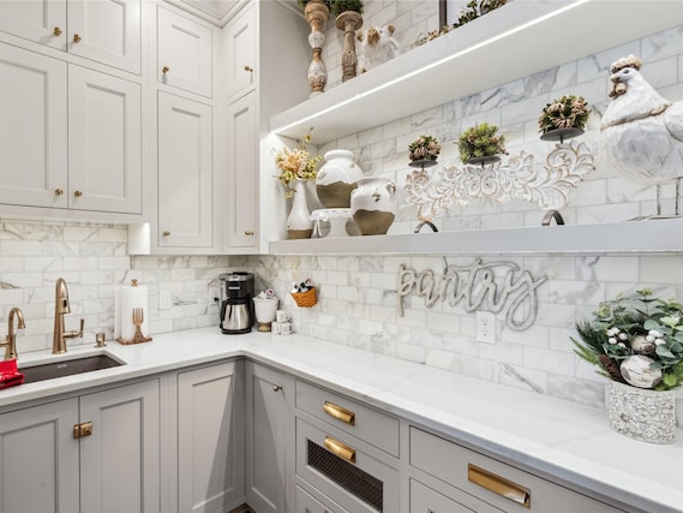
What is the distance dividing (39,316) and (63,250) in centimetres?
36

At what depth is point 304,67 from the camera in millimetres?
2362

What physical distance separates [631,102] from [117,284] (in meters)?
2.50

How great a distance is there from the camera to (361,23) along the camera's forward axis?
6.75ft

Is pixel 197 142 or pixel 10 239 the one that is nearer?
pixel 10 239

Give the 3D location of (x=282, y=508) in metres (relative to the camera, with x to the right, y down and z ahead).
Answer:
(-0.28, 1.20, 1.83)

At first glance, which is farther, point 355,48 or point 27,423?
point 355,48

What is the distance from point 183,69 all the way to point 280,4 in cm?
68

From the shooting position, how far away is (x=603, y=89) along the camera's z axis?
1.31 metres

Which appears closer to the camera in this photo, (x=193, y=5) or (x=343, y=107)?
(x=343, y=107)

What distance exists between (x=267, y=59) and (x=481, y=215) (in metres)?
1.49

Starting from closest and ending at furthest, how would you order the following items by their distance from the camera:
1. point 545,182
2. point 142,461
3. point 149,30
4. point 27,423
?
point 545,182 < point 27,423 < point 142,461 < point 149,30

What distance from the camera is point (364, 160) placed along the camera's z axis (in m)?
2.09

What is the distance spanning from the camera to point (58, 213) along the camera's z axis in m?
1.81

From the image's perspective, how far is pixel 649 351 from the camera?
41.1 inches

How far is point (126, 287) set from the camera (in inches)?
86.4

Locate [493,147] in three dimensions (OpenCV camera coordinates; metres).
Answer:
(0.52, -0.37, 1.32)

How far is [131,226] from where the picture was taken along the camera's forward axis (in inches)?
89.9

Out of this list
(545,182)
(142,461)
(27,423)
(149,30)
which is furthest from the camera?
(149,30)

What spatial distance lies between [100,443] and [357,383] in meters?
1.15

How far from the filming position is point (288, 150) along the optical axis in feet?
7.40

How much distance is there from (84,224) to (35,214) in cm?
41

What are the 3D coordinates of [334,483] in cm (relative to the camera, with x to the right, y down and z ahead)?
(-3, 93, 158)
